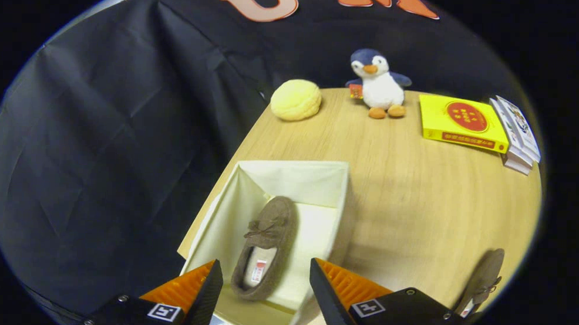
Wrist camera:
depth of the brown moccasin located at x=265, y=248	301 mm.
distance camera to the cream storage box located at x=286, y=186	339 mm.
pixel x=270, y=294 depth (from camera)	273 mm.
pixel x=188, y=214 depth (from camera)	844 mm.
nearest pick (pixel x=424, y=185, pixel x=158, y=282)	Pixel x=424, y=185.
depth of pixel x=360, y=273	270 mm.
